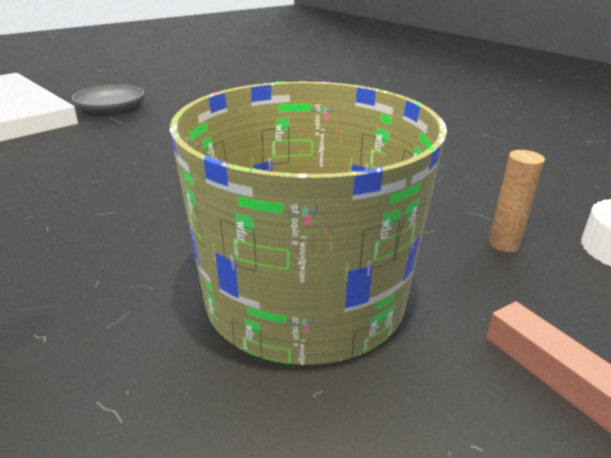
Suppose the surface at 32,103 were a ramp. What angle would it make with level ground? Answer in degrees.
0
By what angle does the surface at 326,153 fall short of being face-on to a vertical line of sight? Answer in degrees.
87
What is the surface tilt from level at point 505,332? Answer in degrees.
90
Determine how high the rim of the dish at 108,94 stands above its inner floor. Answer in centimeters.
1.0
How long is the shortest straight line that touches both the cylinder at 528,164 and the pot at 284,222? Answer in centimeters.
7.2
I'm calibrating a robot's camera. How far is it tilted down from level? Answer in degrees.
32
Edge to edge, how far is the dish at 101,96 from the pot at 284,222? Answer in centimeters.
29.9
